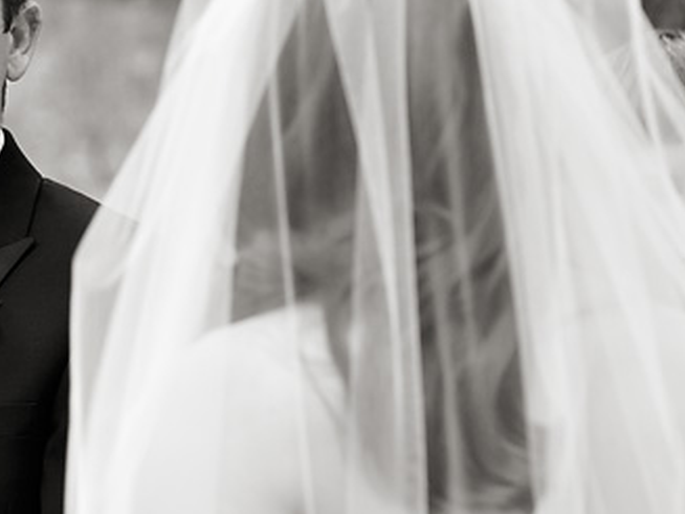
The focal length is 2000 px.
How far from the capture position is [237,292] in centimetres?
174

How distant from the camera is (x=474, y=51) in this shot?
5.63 feet

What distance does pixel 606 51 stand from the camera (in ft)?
6.10

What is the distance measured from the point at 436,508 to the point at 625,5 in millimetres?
510

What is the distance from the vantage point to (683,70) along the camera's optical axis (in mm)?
2653

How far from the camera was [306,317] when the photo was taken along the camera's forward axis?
1.70 meters

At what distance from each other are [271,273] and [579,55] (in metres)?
0.34

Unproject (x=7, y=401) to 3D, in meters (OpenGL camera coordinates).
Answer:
(-0.38, -0.16, -2.26)

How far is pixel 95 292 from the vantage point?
1.86 m

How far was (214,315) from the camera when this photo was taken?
1744 millimetres

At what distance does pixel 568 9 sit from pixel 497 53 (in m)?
0.12

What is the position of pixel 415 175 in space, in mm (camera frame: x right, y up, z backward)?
(62, 69, -1694)

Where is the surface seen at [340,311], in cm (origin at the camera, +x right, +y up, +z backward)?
(0, -5, -169)

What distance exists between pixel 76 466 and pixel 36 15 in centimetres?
80

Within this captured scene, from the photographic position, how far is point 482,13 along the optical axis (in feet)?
5.63

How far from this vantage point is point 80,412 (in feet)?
6.07

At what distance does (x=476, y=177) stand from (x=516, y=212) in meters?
0.05

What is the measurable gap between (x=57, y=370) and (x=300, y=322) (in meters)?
0.66
